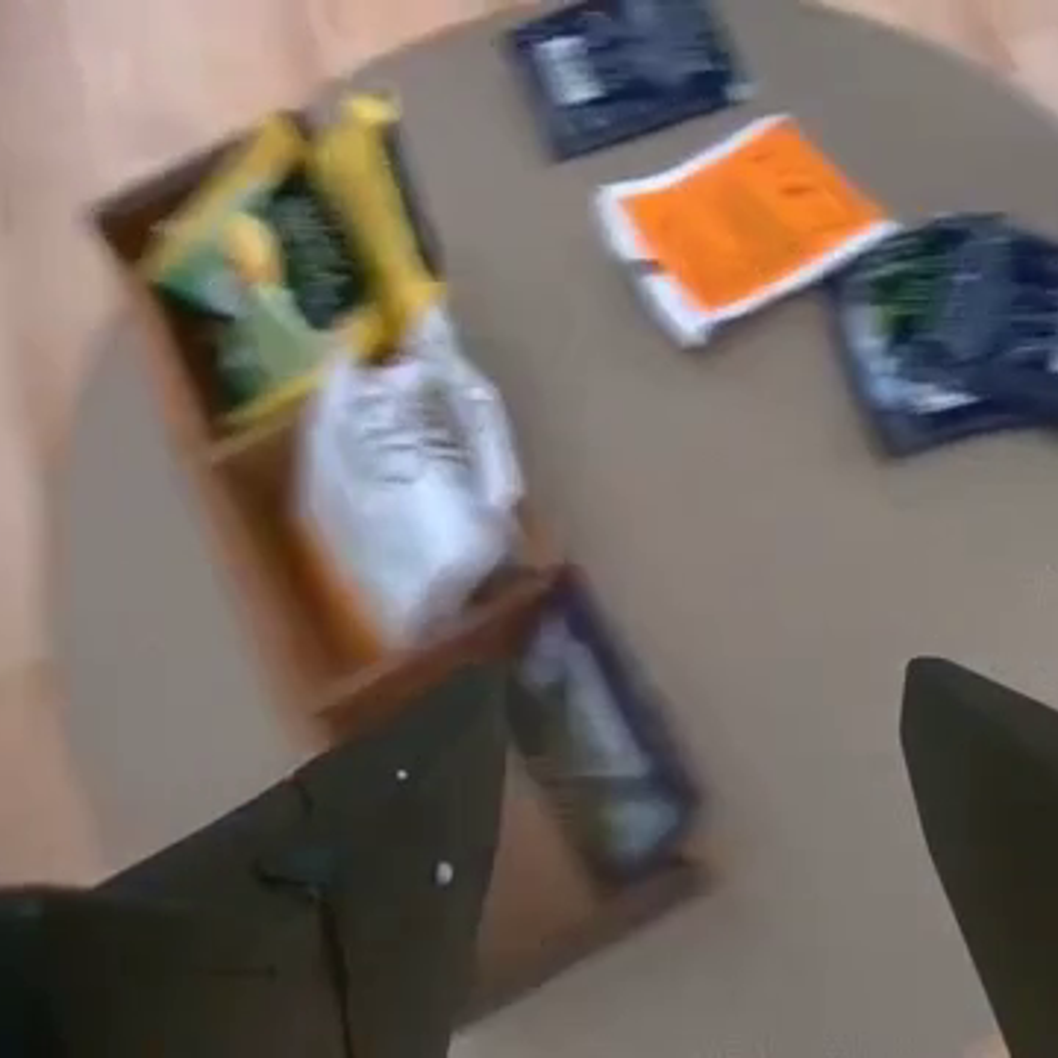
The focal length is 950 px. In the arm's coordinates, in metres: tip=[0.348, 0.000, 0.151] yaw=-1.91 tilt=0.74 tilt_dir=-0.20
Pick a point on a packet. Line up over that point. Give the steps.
Packet: at (730, 230)
Where the gripper would land: (740, 817)
Gap right in the picture ~ 0.005 m
Gap up in the picture ~ 0.186 m
Picture right, in the arm's axes = (cos(yaw), sin(yaw)) = (cos(-1.91), sin(-1.91)) = (-0.333, -0.943)
Picture up, in the arm's axes = (-sin(yaw), cos(yaw)) = (0.943, -0.333)
Move = gap right * picture right + gap up * picture up = 0.005 * (-0.333, -0.943) + 0.186 * (0.943, -0.333) = (0.174, -0.067) m
New position = tip + move = (0.348, 0.000) + (0.174, -0.067) = (0.522, -0.067) m
Distance to move = sqrt(0.174**2 + (-0.067)**2) = 0.186 m
Lined up before the move (within 0.02 m)? 0.186 >= 0.02, so no
